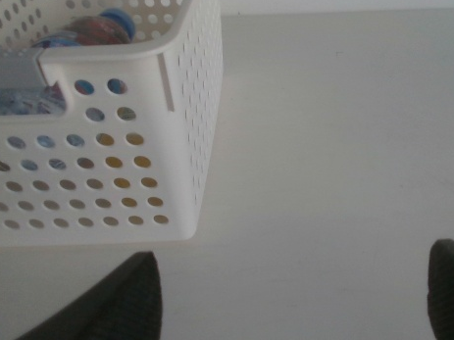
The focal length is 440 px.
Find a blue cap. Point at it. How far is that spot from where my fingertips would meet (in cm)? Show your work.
Where the fingertips would meet: pixel (299, 279), depth ≈ 11.9 cm
Blue cap: pixel (115, 15), depth ≈ 40.5 cm
Ahead = object depth − fingertip depth = 40.5 − 11.9 = 28.6 cm
Right of the fingertips ≈ -15.7 cm
Down from the fingertips ≈ -16.6 cm
Total distance = √(ahead² + right² + down²) = √(28.6² + (-15.7)² + (-16.6)²) = 36.6 cm
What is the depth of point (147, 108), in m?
0.22
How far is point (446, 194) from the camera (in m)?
0.31
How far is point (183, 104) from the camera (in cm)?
25.2
